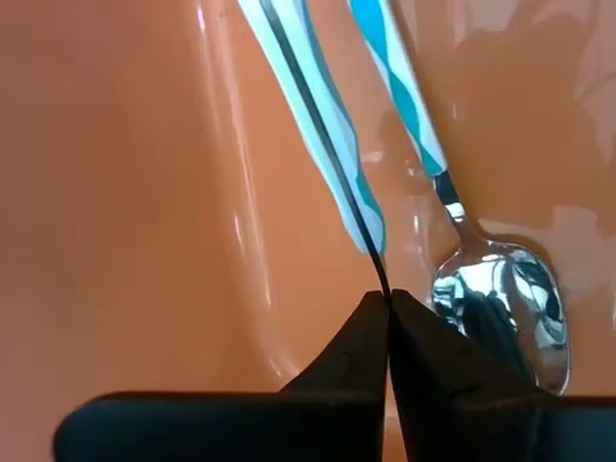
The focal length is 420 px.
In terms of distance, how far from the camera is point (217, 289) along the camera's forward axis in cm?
17.4

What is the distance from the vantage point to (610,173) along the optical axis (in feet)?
0.384

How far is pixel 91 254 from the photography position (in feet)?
0.434

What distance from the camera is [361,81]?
0.453 ft

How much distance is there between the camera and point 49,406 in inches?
4.87

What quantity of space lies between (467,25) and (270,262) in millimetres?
115

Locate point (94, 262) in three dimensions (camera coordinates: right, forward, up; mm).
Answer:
(-65, 133, -10)

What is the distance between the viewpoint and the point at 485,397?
0.177 feet

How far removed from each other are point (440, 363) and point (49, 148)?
0.384 feet

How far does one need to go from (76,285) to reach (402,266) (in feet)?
0.352

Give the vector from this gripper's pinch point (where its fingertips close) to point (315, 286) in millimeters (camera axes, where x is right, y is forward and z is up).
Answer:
(-17, 68, -3)

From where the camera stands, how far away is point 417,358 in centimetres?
7.1

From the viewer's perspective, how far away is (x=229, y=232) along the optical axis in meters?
0.176

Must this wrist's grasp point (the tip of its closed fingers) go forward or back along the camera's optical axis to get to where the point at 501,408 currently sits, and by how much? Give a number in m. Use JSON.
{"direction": "back", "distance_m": 0.066}

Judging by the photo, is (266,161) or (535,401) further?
(266,161)

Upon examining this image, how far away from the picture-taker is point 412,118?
136mm

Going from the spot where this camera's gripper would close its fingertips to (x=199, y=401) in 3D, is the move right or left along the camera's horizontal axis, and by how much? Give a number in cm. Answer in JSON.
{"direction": "left", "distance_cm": 2.9}

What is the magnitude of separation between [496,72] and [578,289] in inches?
3.02

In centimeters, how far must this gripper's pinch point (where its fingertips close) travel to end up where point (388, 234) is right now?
5.0

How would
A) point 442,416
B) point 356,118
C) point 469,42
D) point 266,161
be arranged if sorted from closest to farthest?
1. point 442,416
2. point 469,42
3. point 356,118
4. point 266,161

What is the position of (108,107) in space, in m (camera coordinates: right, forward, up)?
(-0.061, 0.134, 0.038)

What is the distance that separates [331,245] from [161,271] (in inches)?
2.51

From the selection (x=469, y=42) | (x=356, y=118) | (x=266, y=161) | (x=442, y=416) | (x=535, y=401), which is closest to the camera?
(x=535, y=401)

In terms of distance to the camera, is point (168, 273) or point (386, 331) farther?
point (168, 273)

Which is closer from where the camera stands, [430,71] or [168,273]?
[430,71]

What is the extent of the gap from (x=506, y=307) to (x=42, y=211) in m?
0.147

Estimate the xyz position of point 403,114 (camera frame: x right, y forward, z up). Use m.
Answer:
(0.032, 0.137, 0.039)
